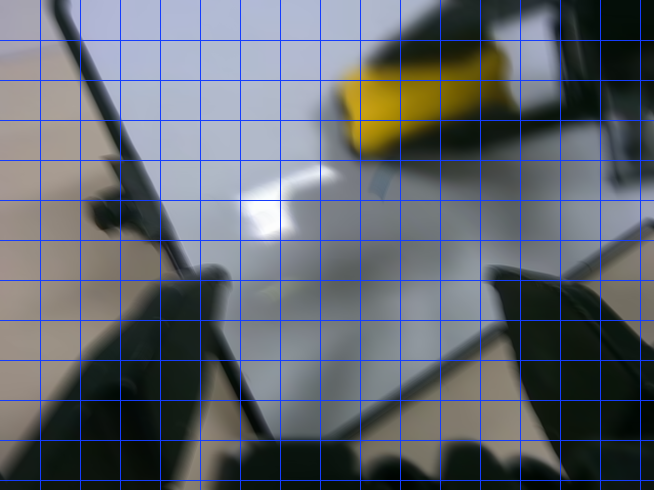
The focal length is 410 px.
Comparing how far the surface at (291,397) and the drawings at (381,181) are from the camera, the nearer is the surface at (291,397).
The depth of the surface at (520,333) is 9.2 centimeters.
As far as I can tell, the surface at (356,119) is 15.9 centimeters from the camera.
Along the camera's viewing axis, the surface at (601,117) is 13.0 centimeters out.
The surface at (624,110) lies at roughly 12.7 centimeters from the camera.
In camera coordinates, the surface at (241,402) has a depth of 14.3 centimeters.
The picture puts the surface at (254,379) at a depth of 14.6 centimeters.
